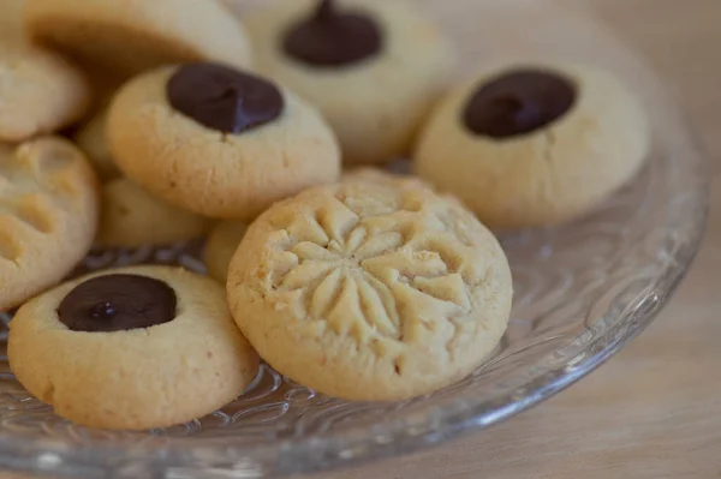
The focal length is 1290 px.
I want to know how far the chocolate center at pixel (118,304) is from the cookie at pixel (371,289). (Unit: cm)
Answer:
4.3 cm
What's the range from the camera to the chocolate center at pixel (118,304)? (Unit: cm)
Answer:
21.9 cm
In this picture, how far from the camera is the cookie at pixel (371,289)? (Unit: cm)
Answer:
21.9 cm
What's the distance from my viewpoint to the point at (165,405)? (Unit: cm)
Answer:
20.9 cm
